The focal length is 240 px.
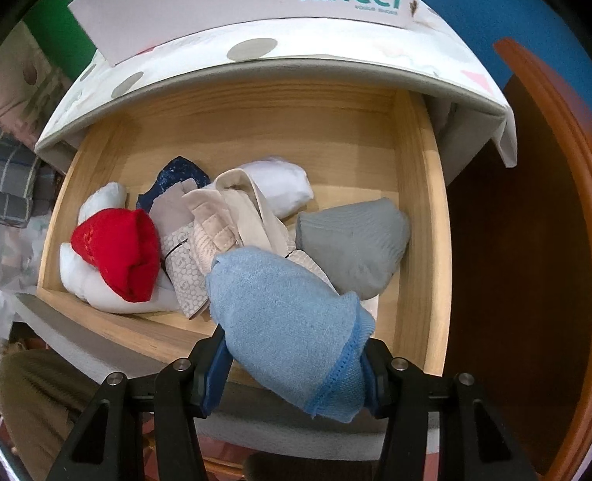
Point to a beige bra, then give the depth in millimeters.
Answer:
(221, 226), 155 millimeters

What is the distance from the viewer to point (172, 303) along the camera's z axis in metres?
0.206

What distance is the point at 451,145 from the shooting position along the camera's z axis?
16.0 centimetres

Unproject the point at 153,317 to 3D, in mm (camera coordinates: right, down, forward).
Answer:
(-156, 81, 220)

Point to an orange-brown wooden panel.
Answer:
(525, 265)

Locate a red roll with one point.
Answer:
(116, 253)

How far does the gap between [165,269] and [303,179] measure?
152 millimetres

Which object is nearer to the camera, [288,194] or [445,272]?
[445,272]

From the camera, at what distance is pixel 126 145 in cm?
28.5

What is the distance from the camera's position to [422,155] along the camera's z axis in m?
0.160

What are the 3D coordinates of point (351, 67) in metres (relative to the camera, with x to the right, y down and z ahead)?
(0.030, -0.098, 0.107)

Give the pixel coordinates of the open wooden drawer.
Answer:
(420, 179)

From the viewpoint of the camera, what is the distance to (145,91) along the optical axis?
0.409 ft

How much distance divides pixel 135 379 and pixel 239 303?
5.6 centimetres

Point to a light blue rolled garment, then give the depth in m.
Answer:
(288,323), 0.091 m

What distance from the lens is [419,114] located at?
16.9 centimetres

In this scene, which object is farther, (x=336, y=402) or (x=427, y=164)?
(x=427, y=164)

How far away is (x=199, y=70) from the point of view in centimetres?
11.8

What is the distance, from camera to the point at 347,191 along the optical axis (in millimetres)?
238

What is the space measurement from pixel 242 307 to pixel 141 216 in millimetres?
128

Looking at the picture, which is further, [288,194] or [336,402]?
[288,194]

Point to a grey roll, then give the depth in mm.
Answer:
(354,241), 185 mm

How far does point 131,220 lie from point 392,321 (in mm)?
232
